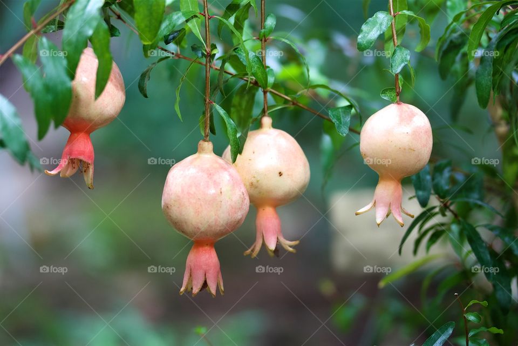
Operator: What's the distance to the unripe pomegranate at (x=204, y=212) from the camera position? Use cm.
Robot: 45.2
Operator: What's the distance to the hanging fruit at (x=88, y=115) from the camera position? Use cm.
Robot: 47.0
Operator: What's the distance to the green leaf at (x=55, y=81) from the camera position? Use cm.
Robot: 39.9
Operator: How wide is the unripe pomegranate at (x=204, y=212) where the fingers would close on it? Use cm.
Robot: 5.0
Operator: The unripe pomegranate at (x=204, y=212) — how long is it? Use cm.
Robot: 8.7
